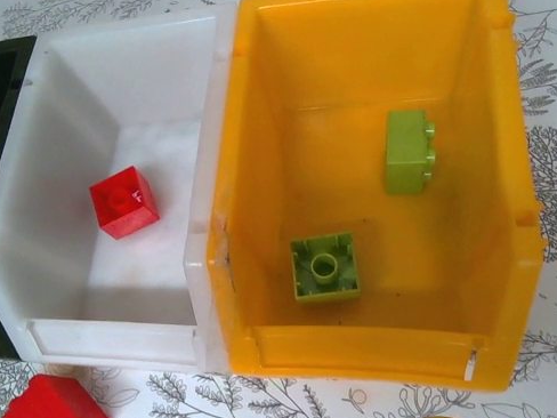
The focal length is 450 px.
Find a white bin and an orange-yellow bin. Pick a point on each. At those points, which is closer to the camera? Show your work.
White bin: at (115, 339), depth ≈ 22.2 cm
Orange-yellow bin: at (366, 339), depth ≈ 19.1 cm
Compare the depths: 19.1 < 22.2
Answer: orange-yellow bin
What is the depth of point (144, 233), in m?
0.284
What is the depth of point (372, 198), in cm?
25.1
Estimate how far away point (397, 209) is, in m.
0.246
